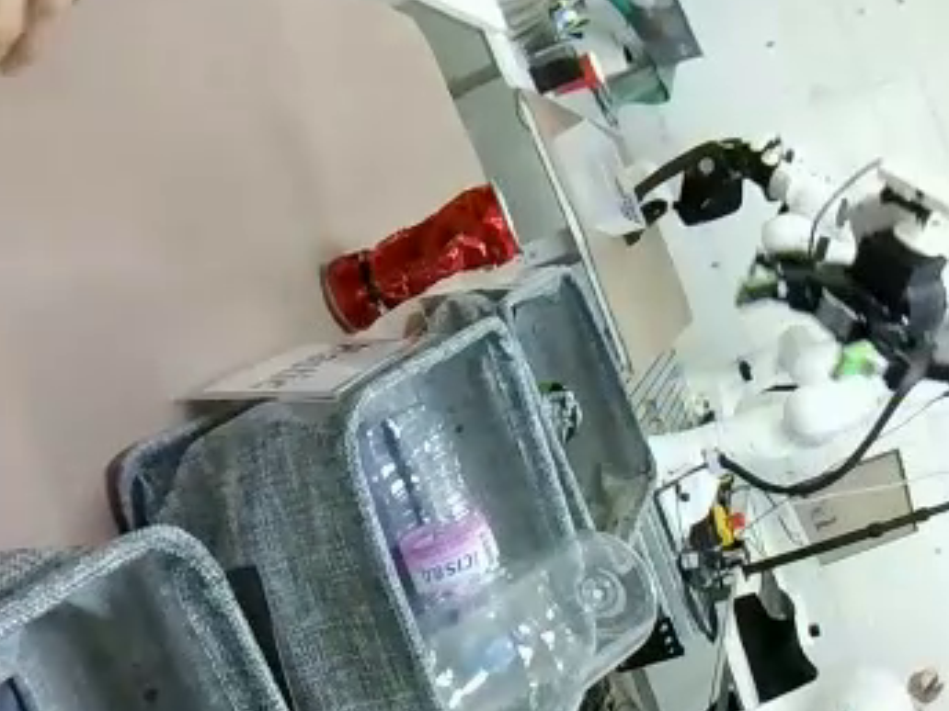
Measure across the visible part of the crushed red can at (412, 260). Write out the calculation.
Actual size ≈ 12.6 cm
Endpoints: (326, 300), (506, 218)
Size in pixels = √((506 − 326)² + (300 − 218)²) = 198 px
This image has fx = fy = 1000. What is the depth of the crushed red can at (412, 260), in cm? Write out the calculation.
Distance from the camera = focal length × actual size / size in pixels = 1000 × 12.6 / 198 = 63.6 cm
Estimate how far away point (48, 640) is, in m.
0.33
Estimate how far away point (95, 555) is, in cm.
27.4
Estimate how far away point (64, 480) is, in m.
0.39
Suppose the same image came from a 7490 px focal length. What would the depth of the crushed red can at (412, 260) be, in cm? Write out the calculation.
Distance from the camera = focal length × actual size / size in pixels = 7490 × 12.6 / 198 = 476.6 cm
